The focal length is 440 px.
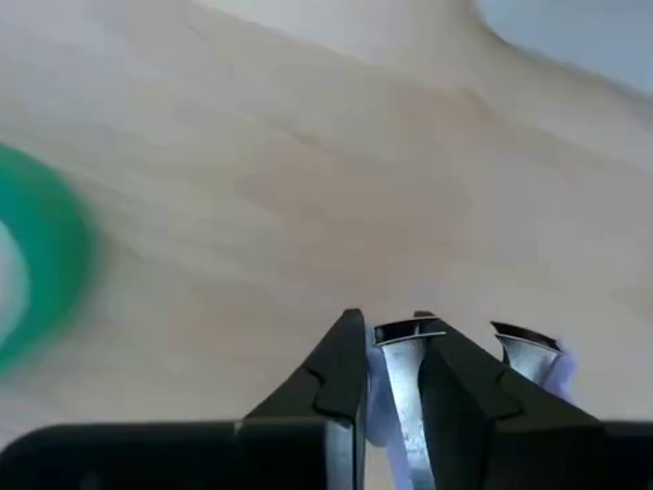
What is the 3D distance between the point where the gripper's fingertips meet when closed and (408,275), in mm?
38

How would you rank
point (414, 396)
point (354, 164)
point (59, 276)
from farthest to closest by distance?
1. point (354, 164)
2. point (59, 276)
3. point (414, 396)

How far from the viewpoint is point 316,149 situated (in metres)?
0.133

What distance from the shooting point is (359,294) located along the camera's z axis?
0.143 m

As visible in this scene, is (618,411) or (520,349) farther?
(618,411)

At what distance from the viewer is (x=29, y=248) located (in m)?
0.108

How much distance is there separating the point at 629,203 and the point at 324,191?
0.107 m

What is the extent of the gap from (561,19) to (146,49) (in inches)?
4.86

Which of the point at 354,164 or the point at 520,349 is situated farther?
the point at 354,164

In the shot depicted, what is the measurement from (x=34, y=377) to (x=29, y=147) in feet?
0.223

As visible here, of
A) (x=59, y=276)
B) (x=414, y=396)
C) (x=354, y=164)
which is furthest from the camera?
(x=354, y=164)

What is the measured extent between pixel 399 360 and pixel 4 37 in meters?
0.131

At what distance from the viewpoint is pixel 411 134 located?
0.445 feet

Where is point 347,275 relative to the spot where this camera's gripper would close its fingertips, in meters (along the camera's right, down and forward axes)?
(-0.008, -0.010, 0.032)

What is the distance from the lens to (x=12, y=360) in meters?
0.113

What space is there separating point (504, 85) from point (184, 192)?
10.4cm

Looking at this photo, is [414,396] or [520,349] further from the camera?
[520,349]

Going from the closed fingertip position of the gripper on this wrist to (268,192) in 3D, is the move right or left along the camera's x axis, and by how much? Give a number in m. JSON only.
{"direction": "left", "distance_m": 0.032}

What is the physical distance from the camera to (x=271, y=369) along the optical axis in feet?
0.471

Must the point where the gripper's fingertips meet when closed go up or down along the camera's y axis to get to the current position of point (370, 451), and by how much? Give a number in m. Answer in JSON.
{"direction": "down", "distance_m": 0.052}

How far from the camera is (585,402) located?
0.160 m

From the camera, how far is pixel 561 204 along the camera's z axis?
0.476ft

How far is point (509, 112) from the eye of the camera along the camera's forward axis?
0.452ft

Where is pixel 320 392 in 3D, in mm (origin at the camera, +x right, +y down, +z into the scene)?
(-1, 22, 66)

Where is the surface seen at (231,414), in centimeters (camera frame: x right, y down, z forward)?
(-3.1, 5.5, 14.5)

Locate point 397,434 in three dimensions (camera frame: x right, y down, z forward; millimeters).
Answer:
(15, 41, 93)

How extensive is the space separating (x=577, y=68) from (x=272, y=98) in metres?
0.097
